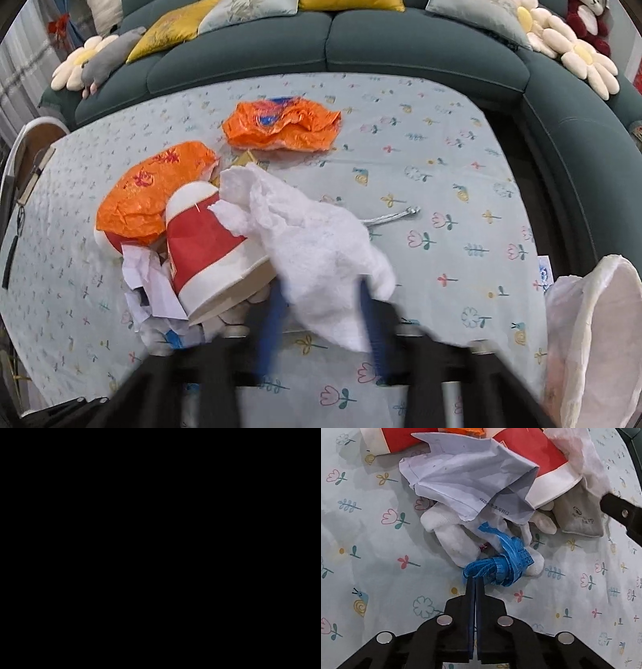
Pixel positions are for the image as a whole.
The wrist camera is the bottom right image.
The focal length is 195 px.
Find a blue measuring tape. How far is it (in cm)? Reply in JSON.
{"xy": [500, 568], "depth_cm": 13.0}
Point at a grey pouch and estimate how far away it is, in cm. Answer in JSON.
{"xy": [579, 519], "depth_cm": 17.8}
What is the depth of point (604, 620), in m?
0.164
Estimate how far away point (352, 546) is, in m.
0.131
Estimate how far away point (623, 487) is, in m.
0.242
